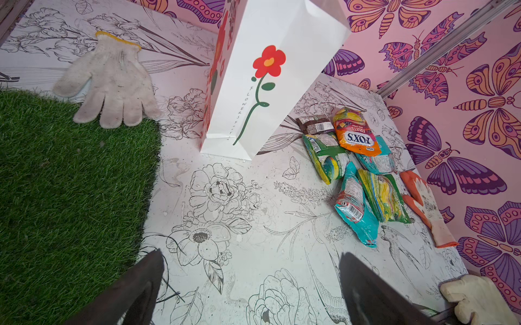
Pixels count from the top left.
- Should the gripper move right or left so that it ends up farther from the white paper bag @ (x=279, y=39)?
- left
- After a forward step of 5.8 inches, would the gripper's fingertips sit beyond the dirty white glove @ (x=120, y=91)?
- no
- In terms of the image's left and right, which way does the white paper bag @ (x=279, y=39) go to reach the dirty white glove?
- left
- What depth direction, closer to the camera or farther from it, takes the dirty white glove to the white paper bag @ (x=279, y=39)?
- closer
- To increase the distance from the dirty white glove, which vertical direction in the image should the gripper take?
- down
